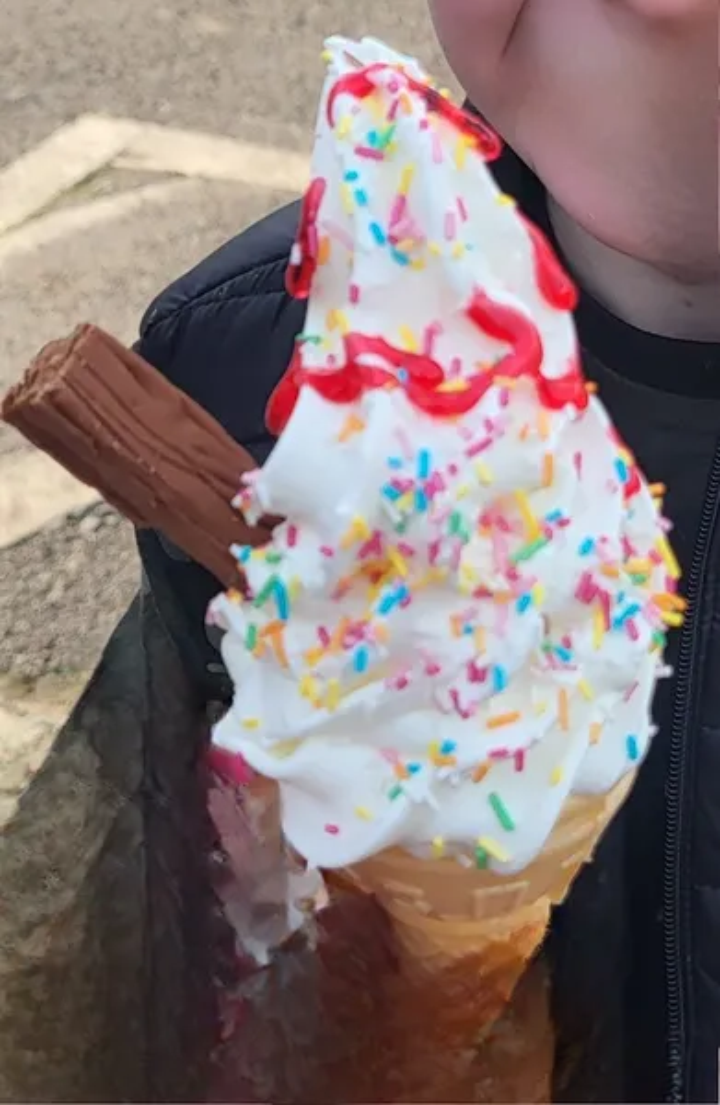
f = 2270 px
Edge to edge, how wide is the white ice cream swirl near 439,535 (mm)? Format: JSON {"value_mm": 65}
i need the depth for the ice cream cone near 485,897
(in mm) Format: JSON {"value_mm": 364}
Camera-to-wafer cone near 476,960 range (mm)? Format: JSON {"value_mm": 384}
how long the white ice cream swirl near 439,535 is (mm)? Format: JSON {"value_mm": 121}
